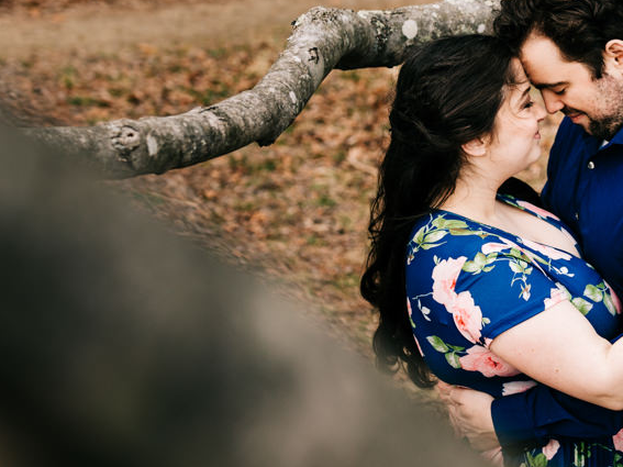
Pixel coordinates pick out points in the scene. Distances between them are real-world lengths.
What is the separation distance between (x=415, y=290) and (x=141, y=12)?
8435 mm

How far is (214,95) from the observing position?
861 cm

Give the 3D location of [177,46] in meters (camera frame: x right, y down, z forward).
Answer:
(-1.17, -1.64, 9.65)

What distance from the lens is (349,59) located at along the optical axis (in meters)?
2.93

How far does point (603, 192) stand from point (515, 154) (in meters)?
0.31

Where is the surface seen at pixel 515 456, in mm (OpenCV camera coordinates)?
(510, 554, 2702)

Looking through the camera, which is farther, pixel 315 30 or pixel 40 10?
pixel 40 10

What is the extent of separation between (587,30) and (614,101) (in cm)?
21

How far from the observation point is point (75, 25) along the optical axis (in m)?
10.0

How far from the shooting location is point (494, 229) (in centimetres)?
264

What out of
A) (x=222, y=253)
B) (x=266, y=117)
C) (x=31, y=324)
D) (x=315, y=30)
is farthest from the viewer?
(x=315, y=30)

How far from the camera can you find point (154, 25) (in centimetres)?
1019

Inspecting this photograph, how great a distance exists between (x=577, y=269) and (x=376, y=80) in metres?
7.18

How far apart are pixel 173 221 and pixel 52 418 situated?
0.10 meters

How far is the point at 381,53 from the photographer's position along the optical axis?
2.99 m

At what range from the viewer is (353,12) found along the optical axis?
2.98m

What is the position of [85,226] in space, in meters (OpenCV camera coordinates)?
(-0.08, 0.00, 0.40)

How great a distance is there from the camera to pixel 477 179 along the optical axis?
2685 millimetres

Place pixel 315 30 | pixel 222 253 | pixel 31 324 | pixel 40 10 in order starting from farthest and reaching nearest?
1. pixel 40 10
2. pixel 315 30
3. pixel 222 253
4. pixel 31 324

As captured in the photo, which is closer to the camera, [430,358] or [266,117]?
[266,117]

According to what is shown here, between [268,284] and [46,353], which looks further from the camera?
[268,284]

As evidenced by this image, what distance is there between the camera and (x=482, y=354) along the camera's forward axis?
8.54 feet

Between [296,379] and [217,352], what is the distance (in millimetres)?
39
